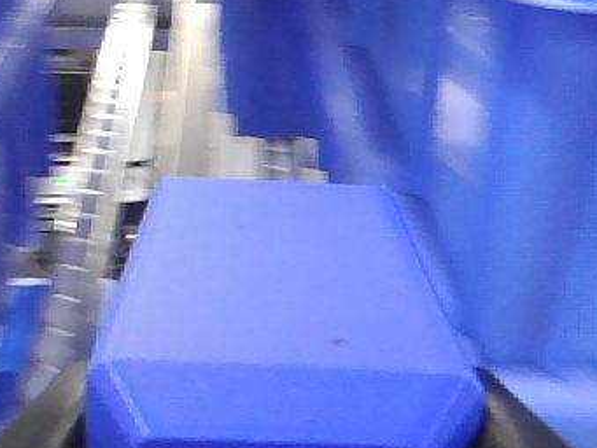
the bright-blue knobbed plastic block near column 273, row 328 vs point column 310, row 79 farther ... point column 310, row 79
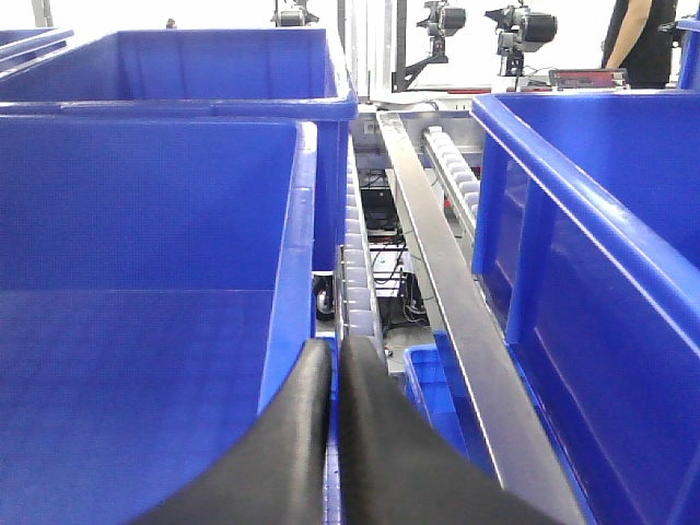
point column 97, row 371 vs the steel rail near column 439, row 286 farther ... steel rail near column 439, row 286
